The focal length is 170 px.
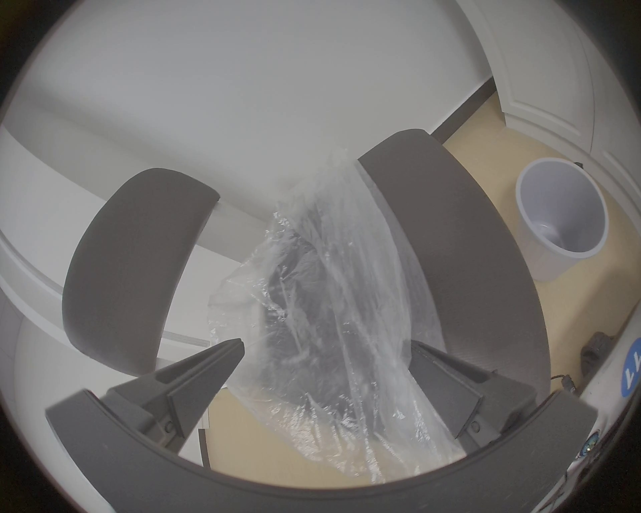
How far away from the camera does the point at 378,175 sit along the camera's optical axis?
0.22 m

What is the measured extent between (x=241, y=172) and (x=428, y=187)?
0.58 meters

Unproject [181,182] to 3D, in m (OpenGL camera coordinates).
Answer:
(-0.293, 0.158, -0.284)

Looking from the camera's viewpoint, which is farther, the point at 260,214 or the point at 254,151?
the point at 260,214

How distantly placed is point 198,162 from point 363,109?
594mm

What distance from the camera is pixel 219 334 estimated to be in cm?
19.2

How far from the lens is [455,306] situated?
0.10 meters

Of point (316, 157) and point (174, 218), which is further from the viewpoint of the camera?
point (316, 157)

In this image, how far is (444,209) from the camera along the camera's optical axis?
0.452 feet

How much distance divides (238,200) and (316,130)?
1.232ft

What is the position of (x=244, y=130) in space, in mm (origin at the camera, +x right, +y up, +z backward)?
(-240, 401, -441)

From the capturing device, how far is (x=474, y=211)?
0.385ft

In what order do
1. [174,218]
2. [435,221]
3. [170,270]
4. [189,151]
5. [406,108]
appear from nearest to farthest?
[435,221] → [170,270] → [174,218] → [189,151] → [406,108]

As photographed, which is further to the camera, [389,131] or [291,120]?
[389,131]

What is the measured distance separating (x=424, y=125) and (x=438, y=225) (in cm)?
74.2

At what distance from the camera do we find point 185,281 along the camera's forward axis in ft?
1.43

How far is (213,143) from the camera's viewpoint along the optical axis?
1.434 ft

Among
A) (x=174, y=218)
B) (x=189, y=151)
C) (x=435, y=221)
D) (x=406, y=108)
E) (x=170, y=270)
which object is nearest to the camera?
(x=435, y=221)

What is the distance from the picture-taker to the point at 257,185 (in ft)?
1.90

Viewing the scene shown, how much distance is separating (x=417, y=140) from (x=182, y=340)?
1.01 metres

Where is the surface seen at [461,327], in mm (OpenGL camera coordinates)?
(100, -50, -95)

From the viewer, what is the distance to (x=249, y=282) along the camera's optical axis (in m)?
0.23

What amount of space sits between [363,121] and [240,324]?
0.70 metres
